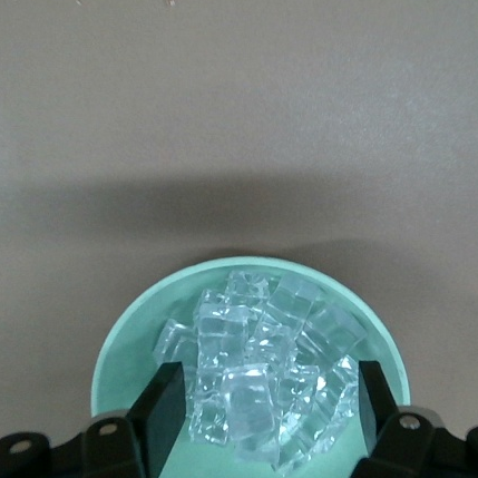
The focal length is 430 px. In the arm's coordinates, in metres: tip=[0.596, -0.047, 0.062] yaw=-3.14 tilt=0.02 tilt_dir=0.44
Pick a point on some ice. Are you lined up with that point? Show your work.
Ice: pixel (263, 357)
Going straight down, the gripper lands at: (276, 338)
Error right in the image ~ -0.007 m
Error up in the image ~ -0.010 m
Image right, in the arm's axes = (cos(yaw), sin(yaw)) = (cos(-3.14), sin(-3.14)) = (-1.000, -0.002)
Image up, in the arm's axes = (-sin(yaw), cos(yaw)) = (0.002, -1.000)
Move = error right * image right + error up * image up = -0.007 * (-1.000, -0.002) + (-0.010) * (0.002, -1.000) = (0.007, 0.010) m
Target = tip + move = (0.596, -0.047) + (0.007, 0.010) = (0.603, -0.037) m
Distance to move = sqrt(0.007**2 + 0.010**2) = 0.012 m
Lined up (within 0.02 m)? 0.012 < 0.02, so yes
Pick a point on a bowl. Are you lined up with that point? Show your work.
Bowl: pixel (124, 339)
Going straight down, the gripper lands at: (276, 338)
Error right in the image ~ -0.065 m
Error up in the image ~ 0.008 m
Image right, in the arm's axes = (cos(yaw), sin(yaw)) = (cos(-3.14), sin(-3.14)) = (-1.000, -0.002)
Image up, in the arm's axes = (-sin(yaw), cos(yaw)) = (0.002, -1.000)
Move = error right * image right + error up * image up = -0.065 * (-1.000, -0.002) + 0.008 * (0.002, -1.000) = (0.065, -0.008) m
Target = tip + move = (0.596, -0.047) + (0.065, -0.008) = (0.661, -0.055) m
Distance to move = sqrt(0.065**2 + (-0.008)**2) = 0.065 m
Lined up (within 0.02 m)? 0.065 >= 0.02, so no
